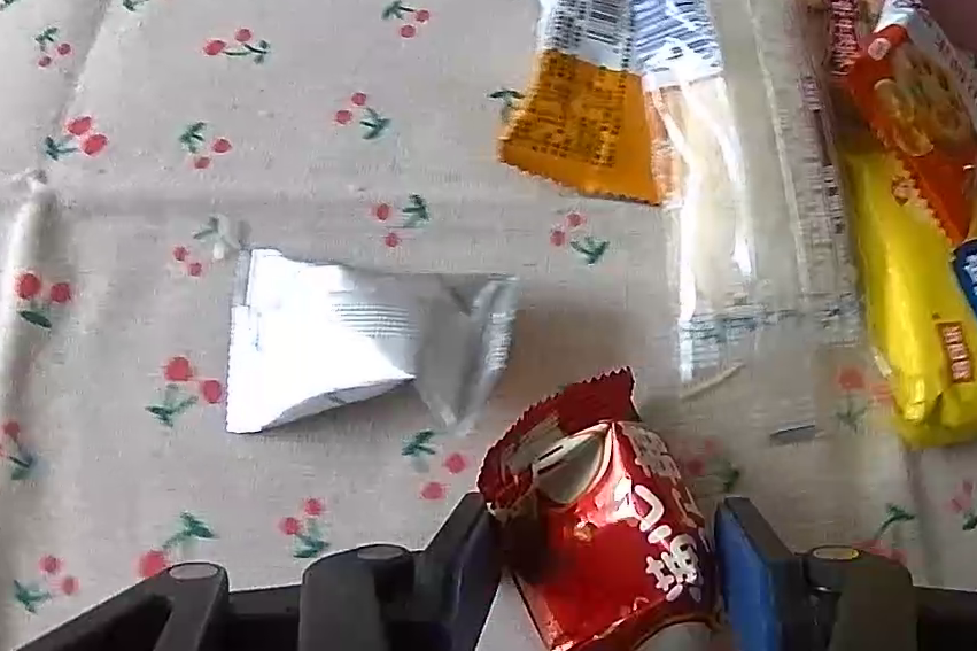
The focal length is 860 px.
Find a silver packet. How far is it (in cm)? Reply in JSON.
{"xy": [362, 343], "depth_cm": 16.0}
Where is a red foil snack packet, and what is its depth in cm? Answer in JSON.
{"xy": [614, 550], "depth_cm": 13.5}
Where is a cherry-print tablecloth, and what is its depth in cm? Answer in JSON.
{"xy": [40, 22], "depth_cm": 18.8}
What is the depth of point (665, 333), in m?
0.191
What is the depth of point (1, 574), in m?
0.139
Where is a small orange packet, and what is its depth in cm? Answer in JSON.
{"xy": [591, 91], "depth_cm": 19.9}
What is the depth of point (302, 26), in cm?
20.3
